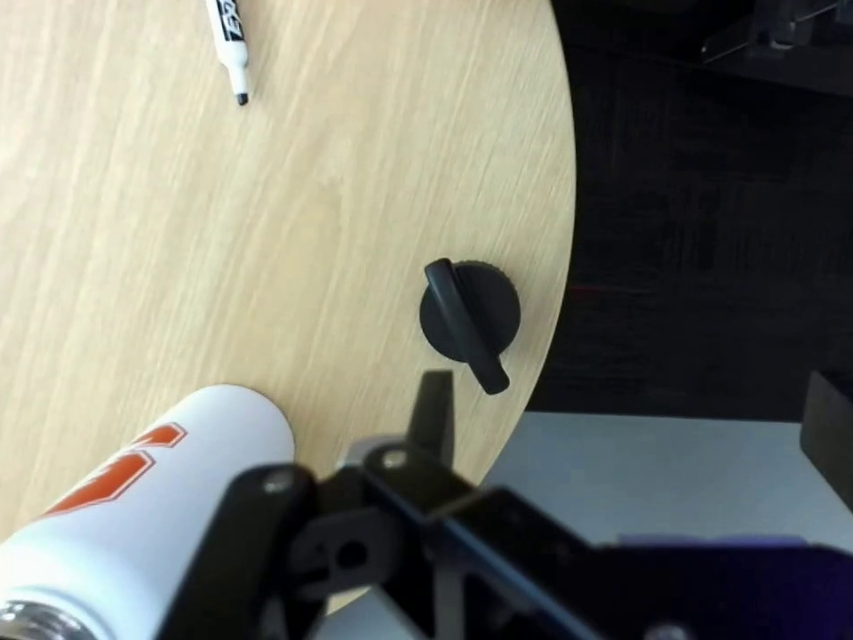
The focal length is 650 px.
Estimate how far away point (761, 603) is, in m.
0.085
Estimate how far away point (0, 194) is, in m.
0.428
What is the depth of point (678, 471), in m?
1.005
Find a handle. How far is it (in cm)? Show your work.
Position in the image: (458, 305)
Edge pixels: (435, 261), (499, 392)
Size in the image = √((499 - 435)² + (392 - 261)²) = 146 px
Real size ≈ 9.1 cm
Depth = focal length · real size / size in the image = 650 · 9.1 / 146 = 40.5 cm
